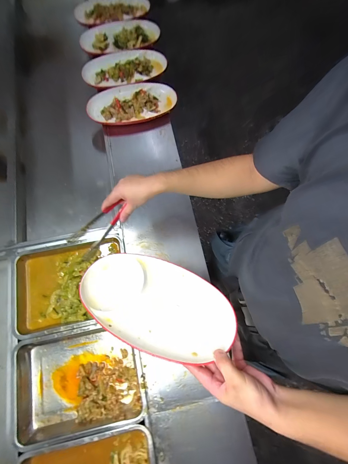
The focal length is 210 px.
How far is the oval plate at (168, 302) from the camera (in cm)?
43.7
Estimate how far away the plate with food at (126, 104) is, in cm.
80.5
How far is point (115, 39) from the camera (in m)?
0.822
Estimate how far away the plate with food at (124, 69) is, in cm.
82.5
